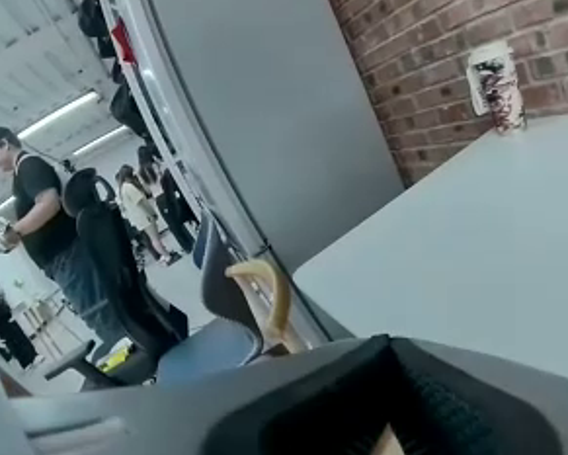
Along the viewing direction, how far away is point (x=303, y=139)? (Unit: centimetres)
roughly 78.0 cm
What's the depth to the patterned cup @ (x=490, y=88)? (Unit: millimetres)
roughly 421 mm
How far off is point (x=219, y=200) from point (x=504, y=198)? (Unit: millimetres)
roughly 607 mm
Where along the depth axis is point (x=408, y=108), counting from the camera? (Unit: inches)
roughly 30.9 in
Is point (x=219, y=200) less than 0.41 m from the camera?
no
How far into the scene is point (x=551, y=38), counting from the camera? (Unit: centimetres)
roughly 33.1 cm
